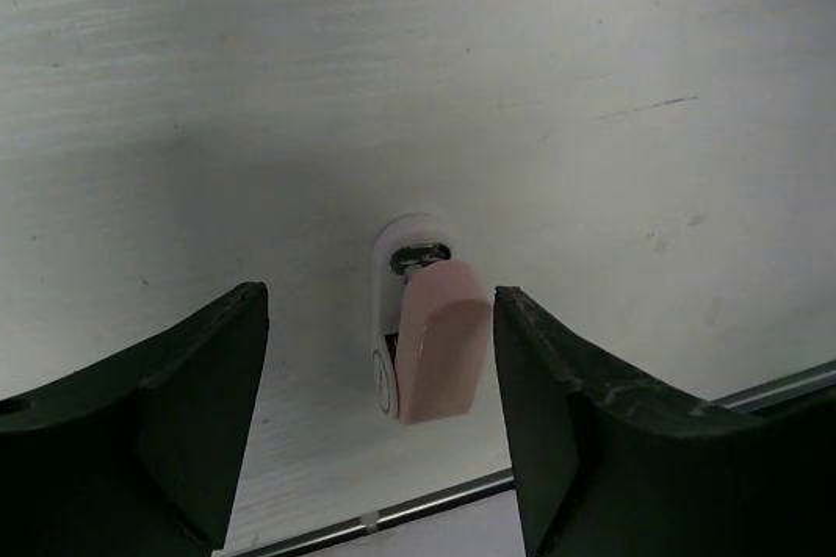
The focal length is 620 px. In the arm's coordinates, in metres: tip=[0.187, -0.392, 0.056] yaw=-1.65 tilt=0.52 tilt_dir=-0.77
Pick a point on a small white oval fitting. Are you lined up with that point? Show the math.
Small white oval fitting: at (398, 241)
Where the gripper would land: (336, 226)
Gap right in the picture ≈ 0.019 m
Gap up in the picture ≈ -0.007 m
Picture right, in the arm's axes = (cos(yaw), sin(yaw)) = (cos(-1.65), sin(-1.65)) = (-0.079, -0.997)
Picture up, in the arm's axes = (-sin(yaw), cos(yaw)) = (0.997, -0.079)
Move = gap right × picture right + gap up × picture up = 0.019 × (-0.079, -0.997) + (-0.007) × (0.997, -0.079) = (-0.008, -0.018) m
Target = tip + move = (0.187, -0.392) + (-0.008, -0.018) = (0.179, -0.410) m
Distance to move = √((-0.008)² + (-0.018)²) = 0.01970 m
Lined up (within 0.02 m)? 0.01970 < 0.02, so yes
